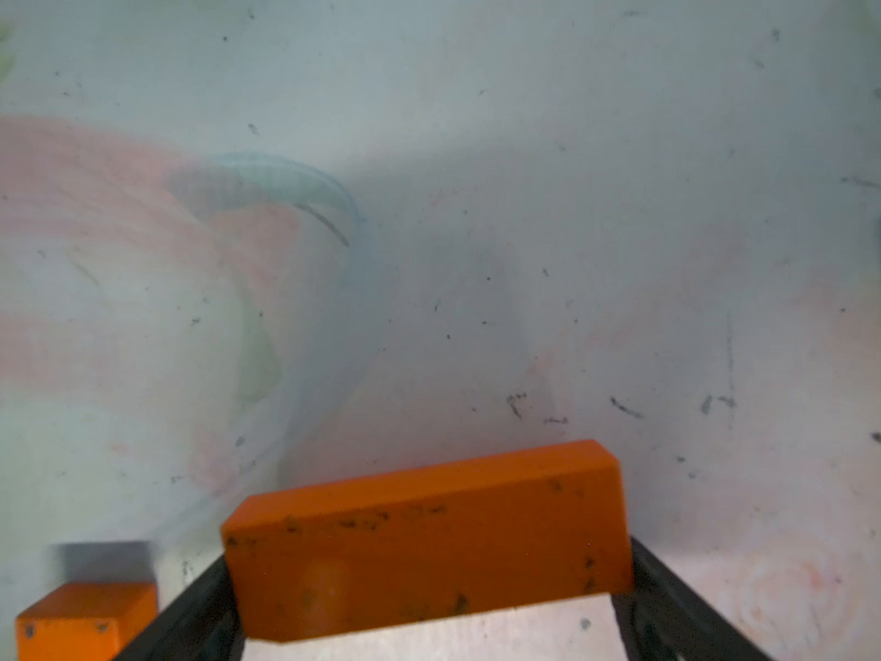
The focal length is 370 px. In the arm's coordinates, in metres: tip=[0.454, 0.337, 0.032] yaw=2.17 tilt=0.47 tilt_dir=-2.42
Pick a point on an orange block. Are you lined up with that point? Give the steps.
Orange block: at (89, 618)
Spot straight below the gripper: (424, 553)
Error right in the image ≈ -0.089 m
Error up in the image ≈ -0.018 m
Image right, in the arm's axes = (cos(yaw), sin(yaw)) = (cos(2.17), sin(2.17)) = (-0.564, 0.826)
Image up, in the arm's axes = (-sin(yaw), cos(yaw)) = (-0.826, -0.564)
Move = error right × image right + error up × image up = -0.089 × (-0.564, 0.826) + (-0.018) × (-0.826, -0.564) = (0.065, -0.063) m
New position = tip + move = (0.454, 0.337) + (0.065, -0.063) = (0.519, 0.274) m
Length of the move = √(0.065² + (-0.063)²) = 0.091 m
Lined up (within 0.02 m)? 0.091 ≥ 0.02, so no
